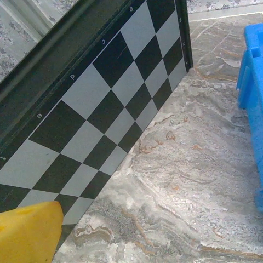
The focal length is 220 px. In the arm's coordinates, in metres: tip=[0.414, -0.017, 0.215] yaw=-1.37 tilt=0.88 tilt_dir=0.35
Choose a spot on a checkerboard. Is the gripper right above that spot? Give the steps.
Checkerboard: at (85, 126)
Spot straight below the gripper: (194, 223)
Gap right in the picture ≈ -0.096 m
Gap up in the picture ≈ 0.086 m
Picture right, in the arm's axes = (cos(yaw), sin(yaw)) = (cos(-1.37), sin(-1.37)) = (0.199, -0.980)
Picture up, in the arm's axes = (-sin(yaw), cos(yaw)) = (0.980, 0.199)
Move = gap right × picture right + gap up × picture up = -0.096 × (0.199, -0.980) + 0.086 × (0.980, 0.199) = (0.065, 0.111) m
Target = tip + move = (0.414, -0.017) + (0.065, 0.111) = (0.479, 0.094) m
Length of the move = √(0.065² + 0.111²) = 0.129 m
Lined up (within 0.02 m)? 0.129 ≥ 0.02, so no
